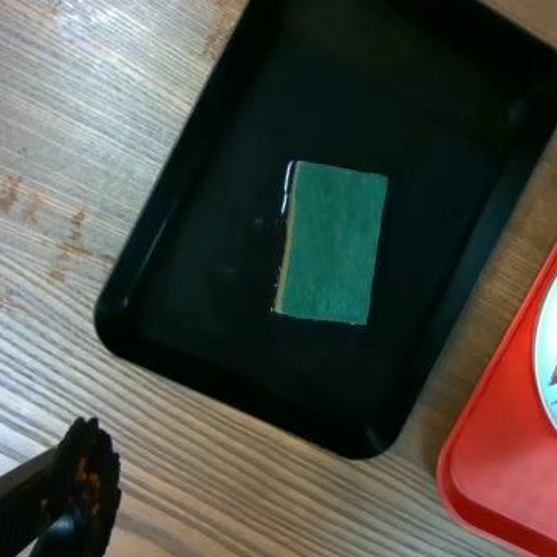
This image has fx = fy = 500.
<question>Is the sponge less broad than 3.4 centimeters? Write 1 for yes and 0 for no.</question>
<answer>0</answer>
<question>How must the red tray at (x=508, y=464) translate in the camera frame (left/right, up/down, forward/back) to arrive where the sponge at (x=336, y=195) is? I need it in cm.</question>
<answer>left 11.9, up 17.8, back 6.4</answer>
